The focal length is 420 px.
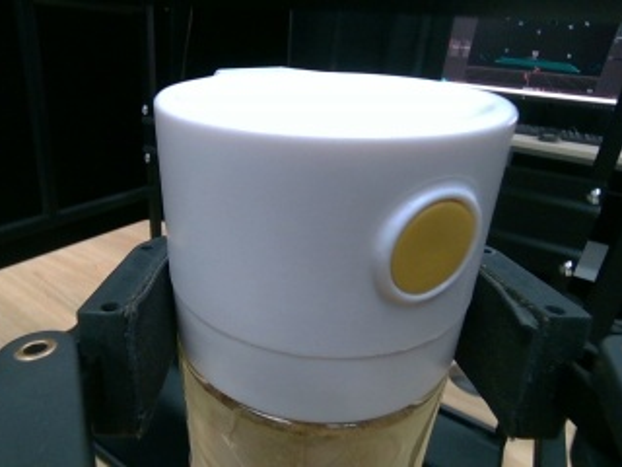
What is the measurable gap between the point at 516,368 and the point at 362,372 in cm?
2.8

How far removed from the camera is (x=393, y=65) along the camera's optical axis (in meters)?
2.227

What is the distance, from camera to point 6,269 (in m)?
0.432

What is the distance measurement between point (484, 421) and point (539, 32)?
184.4 cm

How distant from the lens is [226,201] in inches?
2.23

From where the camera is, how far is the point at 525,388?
72 mm

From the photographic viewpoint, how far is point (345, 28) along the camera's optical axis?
1756 mm

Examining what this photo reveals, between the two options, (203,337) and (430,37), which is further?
(430,37)

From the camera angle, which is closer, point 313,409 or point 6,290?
point 313,409

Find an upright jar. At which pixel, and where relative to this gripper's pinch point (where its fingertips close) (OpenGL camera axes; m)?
(329,253), offset (0.004, 0.004, 0.056)

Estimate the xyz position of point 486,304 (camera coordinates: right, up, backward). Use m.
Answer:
(0.033, -0.013, -0.083)

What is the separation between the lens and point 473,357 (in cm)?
8.6

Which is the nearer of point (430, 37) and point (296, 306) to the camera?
point (296, 306)

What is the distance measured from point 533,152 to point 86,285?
144.1cm

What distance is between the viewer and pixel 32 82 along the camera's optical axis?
31.8 cm

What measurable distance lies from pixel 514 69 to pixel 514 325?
6.628 feet

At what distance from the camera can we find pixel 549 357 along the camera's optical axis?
7.1 cm

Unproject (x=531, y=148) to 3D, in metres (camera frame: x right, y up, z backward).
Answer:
(0.714, 0.276, -1.439)
